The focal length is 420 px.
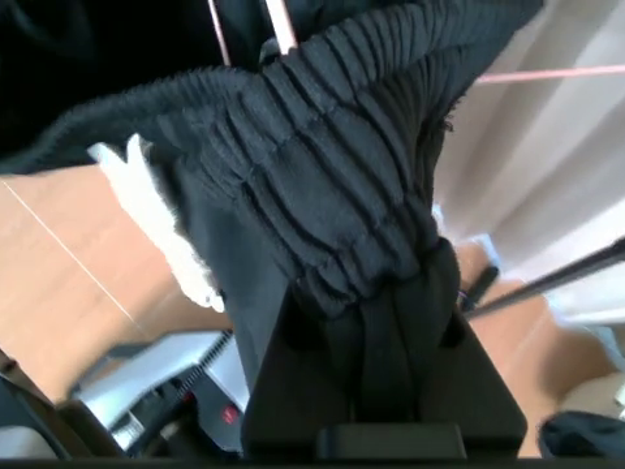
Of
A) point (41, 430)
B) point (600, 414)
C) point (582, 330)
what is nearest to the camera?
point (41, 430)

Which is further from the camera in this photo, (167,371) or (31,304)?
(31,304)

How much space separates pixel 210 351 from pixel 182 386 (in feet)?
0.316

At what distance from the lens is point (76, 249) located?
1.292 metres

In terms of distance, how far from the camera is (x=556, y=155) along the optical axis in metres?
0.765

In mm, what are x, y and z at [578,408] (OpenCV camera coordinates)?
(615, 402, 944)

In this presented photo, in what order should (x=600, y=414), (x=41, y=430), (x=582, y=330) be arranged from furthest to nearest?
(x=582, y=330) > (x=600, y=414) > (x=41, y=430)

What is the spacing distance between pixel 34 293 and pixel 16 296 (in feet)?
0.181

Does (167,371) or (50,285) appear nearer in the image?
(167,371)

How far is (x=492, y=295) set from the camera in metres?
1.208

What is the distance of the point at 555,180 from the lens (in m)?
0.825

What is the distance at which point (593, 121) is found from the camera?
664 mm

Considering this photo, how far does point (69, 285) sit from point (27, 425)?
1.034 metres

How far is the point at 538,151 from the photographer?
747 millimetres

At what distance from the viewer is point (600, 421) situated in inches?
31.21

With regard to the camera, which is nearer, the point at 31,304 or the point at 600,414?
the point at 600,414

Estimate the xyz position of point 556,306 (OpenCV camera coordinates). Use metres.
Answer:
(0.696, 0.207, 1.173)

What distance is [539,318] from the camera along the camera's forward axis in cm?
119.2

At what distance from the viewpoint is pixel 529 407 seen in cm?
112.3

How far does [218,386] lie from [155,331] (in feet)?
1.237

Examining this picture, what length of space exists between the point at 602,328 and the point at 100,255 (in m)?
1.468

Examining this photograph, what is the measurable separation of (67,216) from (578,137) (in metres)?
1.381

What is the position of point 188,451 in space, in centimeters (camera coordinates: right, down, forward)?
(-26.9, 46.9, 90.5)
